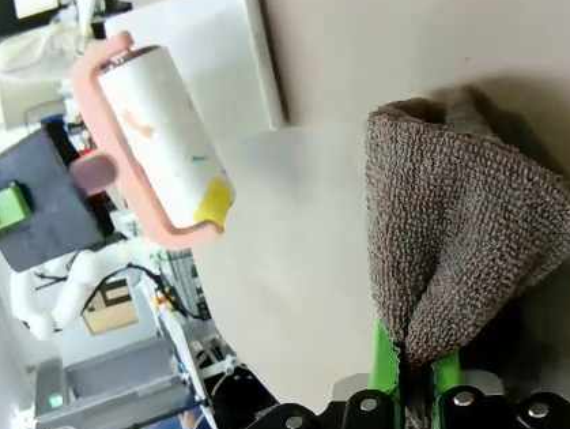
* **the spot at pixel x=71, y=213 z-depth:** 0.28 metres
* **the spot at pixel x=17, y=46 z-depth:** 1.90 metres
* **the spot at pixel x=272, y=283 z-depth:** 0.45 metres
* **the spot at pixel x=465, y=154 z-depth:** 0.12 metres
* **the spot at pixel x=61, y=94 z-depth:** 5.21 metres
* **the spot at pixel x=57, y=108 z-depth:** 5.26 metres
